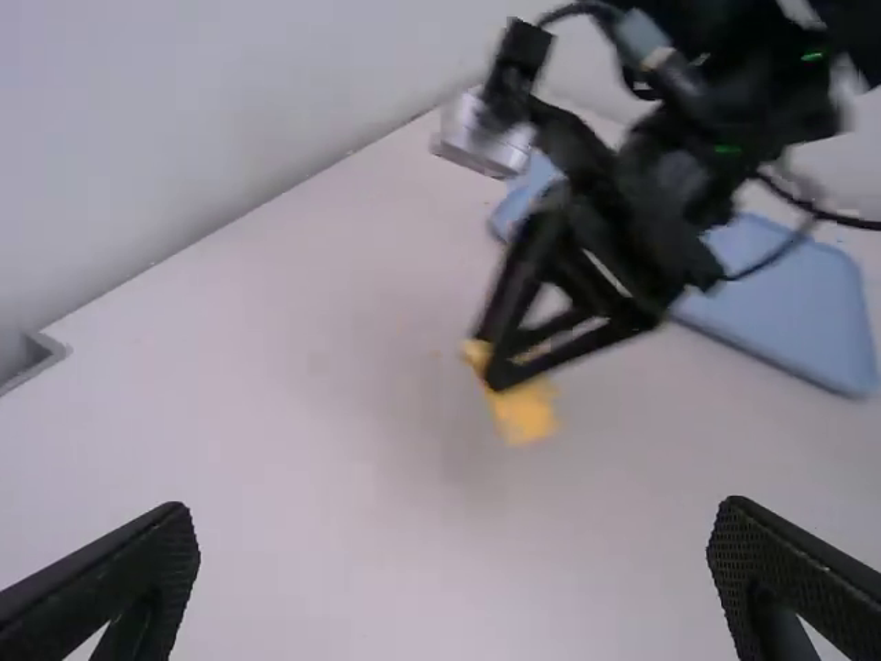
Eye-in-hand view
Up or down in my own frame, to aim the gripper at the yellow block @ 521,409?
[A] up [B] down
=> B
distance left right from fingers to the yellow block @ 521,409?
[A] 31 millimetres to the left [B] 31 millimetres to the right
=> B
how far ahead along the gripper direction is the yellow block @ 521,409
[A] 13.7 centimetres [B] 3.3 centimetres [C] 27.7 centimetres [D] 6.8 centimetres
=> A
